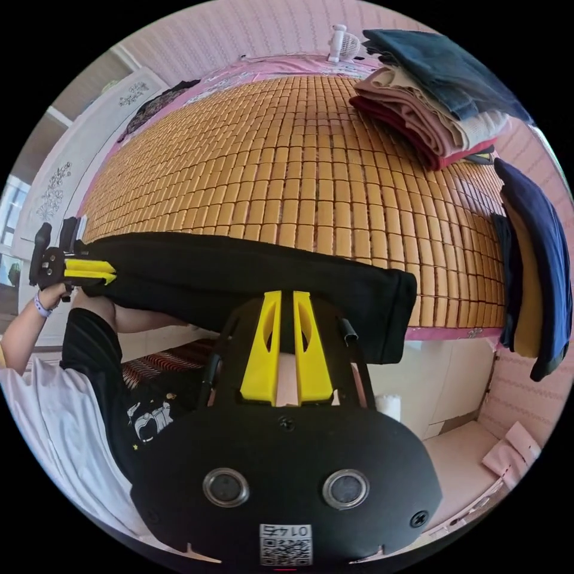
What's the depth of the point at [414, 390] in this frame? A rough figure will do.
Approximately 74 centimeters.
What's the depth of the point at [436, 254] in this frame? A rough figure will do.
Approximately 21 centimeters.
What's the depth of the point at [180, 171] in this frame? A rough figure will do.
Approximately 32 centimeters.
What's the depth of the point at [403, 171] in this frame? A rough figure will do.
Approximately 23 centimeters.
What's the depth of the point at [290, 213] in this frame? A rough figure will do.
Approximately 25 centimeters.
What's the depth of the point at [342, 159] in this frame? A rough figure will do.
Approximately 25 centimeters.
